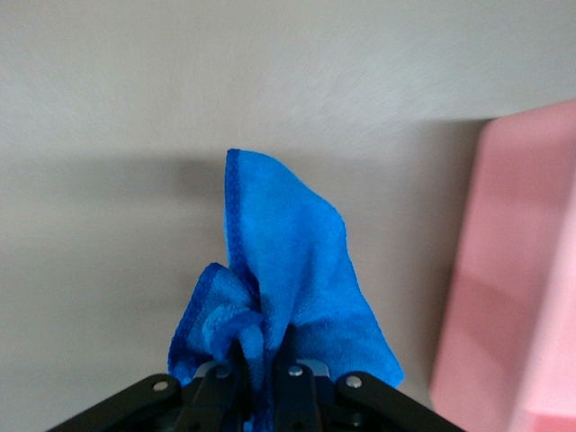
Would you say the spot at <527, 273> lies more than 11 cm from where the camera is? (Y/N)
Y.

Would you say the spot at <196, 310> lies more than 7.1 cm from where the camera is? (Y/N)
Y.

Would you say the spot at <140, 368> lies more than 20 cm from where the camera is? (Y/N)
Y.

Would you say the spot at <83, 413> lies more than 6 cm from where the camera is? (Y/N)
Y.

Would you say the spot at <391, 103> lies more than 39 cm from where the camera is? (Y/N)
N.

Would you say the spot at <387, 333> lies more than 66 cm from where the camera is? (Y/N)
N.

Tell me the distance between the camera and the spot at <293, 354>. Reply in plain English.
Around 13.4 cm.

